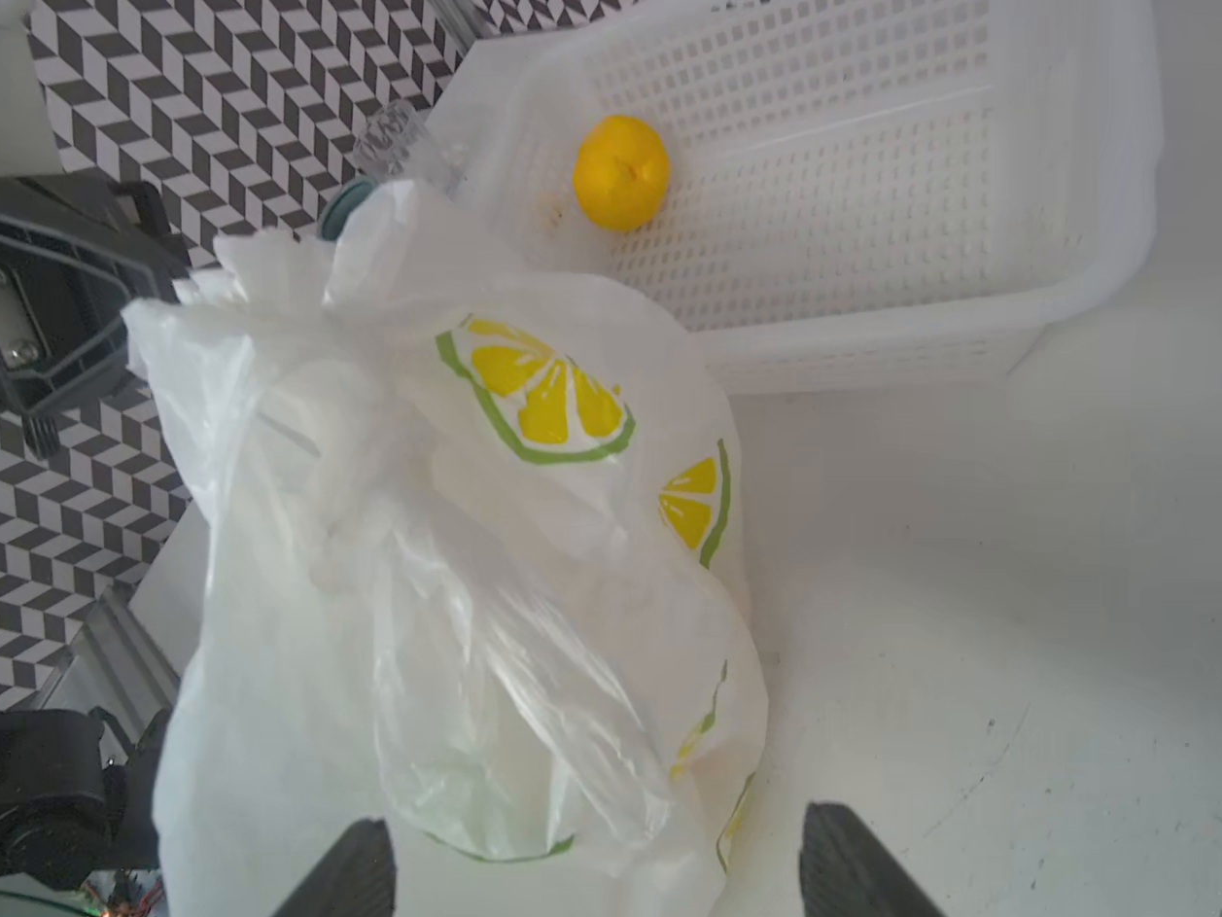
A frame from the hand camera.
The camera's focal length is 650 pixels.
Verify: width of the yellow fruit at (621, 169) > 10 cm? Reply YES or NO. NO
